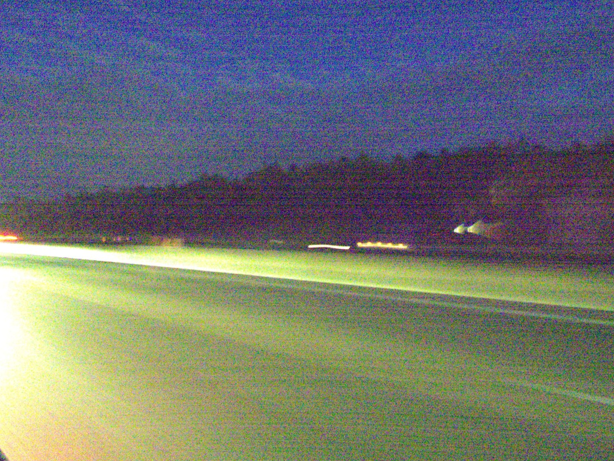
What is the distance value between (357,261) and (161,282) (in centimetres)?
569

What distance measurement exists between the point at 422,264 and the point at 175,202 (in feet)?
200

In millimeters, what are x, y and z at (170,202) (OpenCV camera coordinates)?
(-22661, -4517, 63972)

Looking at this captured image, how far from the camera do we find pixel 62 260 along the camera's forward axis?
848 inches

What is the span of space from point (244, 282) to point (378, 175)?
3406 centimetres

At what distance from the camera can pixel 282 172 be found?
56.9 meters

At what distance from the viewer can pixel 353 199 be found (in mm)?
42133

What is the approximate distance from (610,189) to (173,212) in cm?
5066

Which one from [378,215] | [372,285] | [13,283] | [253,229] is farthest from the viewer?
[253,229]

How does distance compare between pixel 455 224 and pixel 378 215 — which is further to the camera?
pixel 378 215

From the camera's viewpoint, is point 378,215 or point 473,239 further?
point 378,215

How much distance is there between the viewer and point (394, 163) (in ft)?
131

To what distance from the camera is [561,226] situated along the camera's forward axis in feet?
95.8

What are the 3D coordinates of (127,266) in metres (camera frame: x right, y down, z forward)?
(-7.80, 1.52, 16.66)

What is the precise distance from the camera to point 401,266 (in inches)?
388

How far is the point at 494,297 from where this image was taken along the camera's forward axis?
843 centimetres

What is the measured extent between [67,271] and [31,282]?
11.0 feet

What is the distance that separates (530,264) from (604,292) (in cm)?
122

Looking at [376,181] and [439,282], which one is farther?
[376,181]

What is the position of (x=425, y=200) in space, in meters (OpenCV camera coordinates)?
(10.92, -2.74, 37.65)

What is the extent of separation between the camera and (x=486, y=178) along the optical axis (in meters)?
36.1

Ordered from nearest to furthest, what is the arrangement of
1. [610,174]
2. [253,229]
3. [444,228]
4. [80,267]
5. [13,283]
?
[13,283]
[80,267]
[610,174]
[444,228]
[253,229]

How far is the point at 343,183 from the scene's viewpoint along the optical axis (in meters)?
42.1
